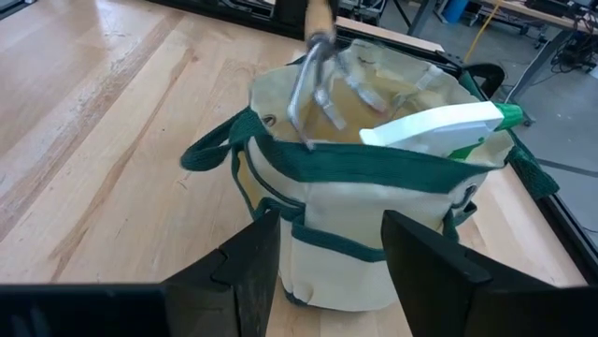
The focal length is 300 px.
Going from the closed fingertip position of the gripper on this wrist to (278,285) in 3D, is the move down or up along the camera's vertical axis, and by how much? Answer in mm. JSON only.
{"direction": "down", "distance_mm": 71}

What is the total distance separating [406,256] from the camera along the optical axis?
8.5cm

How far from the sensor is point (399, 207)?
147mm

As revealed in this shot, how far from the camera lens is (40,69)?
13.24 inches

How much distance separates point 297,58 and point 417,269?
479mm

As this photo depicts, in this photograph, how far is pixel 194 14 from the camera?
522 millimetres

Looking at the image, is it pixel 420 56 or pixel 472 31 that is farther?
pixel 472 31

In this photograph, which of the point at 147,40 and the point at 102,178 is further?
the point at 147,40

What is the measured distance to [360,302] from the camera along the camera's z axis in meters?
0.21

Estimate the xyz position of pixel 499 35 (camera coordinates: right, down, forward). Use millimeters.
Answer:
(2536, -1728, 3826)

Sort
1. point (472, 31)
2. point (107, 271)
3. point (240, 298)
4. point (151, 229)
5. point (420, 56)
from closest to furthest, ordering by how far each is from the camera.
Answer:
point (240, 298), point (107, 271), point (151, 229), point (420, 56), point (472, 31)

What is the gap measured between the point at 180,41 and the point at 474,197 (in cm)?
46.0

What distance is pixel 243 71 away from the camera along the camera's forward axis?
17.27 inches

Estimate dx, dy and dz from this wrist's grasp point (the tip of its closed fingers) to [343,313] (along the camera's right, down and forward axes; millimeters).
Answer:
(23, 92, 127)

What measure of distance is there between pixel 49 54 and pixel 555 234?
0.64 m

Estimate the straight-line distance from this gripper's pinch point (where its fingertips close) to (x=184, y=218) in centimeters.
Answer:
18.5

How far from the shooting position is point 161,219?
252 mm

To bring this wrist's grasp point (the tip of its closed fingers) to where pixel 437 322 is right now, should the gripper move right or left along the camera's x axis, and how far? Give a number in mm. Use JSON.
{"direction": "right", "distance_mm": 22}

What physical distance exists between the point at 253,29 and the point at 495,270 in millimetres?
563

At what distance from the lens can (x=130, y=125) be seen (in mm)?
313

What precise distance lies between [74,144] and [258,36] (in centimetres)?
35.0

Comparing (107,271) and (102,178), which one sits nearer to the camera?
(107,271)

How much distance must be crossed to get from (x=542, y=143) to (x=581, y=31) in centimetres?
78.6

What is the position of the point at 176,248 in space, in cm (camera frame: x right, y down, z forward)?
(-9.8, 6.1, 23.9)

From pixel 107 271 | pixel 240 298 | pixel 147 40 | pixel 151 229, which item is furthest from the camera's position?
pixel 147 40

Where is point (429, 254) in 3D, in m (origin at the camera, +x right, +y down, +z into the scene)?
(0.031, 0.020, 0.073)

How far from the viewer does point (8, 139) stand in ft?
0.87
